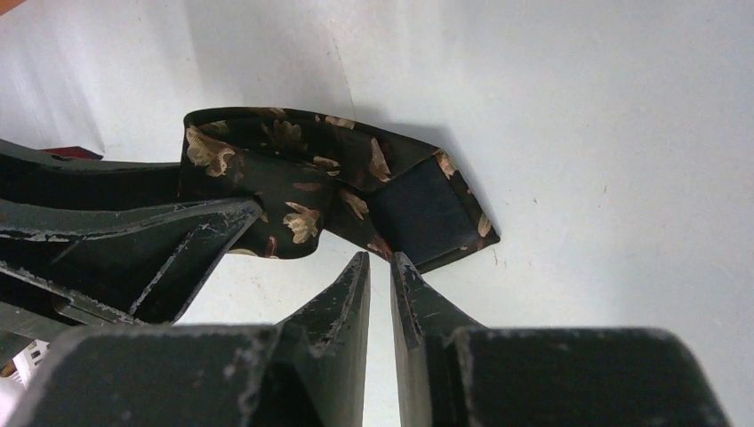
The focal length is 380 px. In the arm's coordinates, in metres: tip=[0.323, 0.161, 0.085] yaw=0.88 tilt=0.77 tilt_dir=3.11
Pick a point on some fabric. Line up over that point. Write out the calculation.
Fabric: at (339, 177)
Spot straight below the gripper: (446, 212)
Error right in the image ≈ -0.067 m
Error up in the image ≈ 0.013 m
Image right, in the arm's axes = (cos(yaw), sin(yaw)) = (cos(0.88), sin(0.88)) = (0.637, 0.771)
Image up, in the arm's axes = (-sin(yaw), cos(yaw)) = (-0.771, 0.637)
Move = error right × image right + error up × image up = -0.067 × (0.637, 0.771) + 0.013 × (-0.771, 0.637) = (-0.053, -0.043) m
Target = tip + move = (0.323, 0.161) + (-0.053, -0.043) = (0.270, 0.118) m
Length of the move = √((-0.053)² + (-0.043)²) = 0.068 m
Lined up already (within 0.02 m)? 0.068 ≥ 0.02, so no
